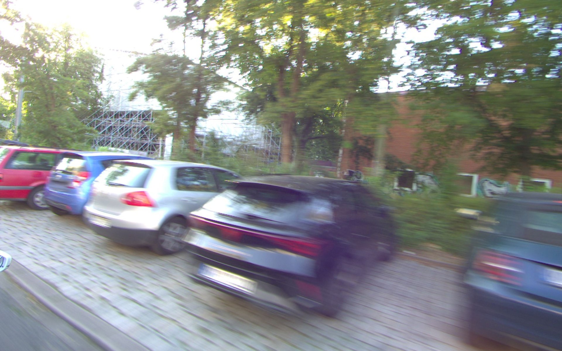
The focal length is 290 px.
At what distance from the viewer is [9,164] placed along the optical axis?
617 cm

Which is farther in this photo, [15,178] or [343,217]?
[15,178]

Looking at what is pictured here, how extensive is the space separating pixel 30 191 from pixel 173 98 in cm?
544

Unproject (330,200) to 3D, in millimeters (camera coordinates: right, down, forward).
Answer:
(510, 175, 3083)

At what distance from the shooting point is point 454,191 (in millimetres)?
6848

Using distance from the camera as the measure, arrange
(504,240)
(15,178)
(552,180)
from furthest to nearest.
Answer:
(552,180)
(15,178)
(504,240)

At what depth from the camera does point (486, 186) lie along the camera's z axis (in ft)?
64.1

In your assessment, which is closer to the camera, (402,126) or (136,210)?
(136,210)

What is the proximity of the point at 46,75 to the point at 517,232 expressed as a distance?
67.6ft

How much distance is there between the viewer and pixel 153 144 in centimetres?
3772

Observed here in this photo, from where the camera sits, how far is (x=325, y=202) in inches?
115

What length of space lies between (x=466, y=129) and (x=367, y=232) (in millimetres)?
4242

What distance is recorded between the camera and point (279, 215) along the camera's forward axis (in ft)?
9.19

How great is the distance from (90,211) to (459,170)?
7546mm

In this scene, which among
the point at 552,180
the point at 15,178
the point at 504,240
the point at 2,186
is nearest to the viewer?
the point at 504,240

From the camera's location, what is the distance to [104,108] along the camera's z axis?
4160 cm

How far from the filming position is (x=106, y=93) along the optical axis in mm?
41182

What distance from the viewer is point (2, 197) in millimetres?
6432

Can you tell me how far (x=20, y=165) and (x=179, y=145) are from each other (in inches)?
166

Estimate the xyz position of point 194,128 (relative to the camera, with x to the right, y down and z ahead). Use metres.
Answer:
(-3.43, -2.08, 11.29)

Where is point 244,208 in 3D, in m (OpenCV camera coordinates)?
(-0.38, 0.25, 2.92)

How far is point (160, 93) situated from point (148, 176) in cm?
536

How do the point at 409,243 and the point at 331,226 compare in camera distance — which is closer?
the point at 331,226
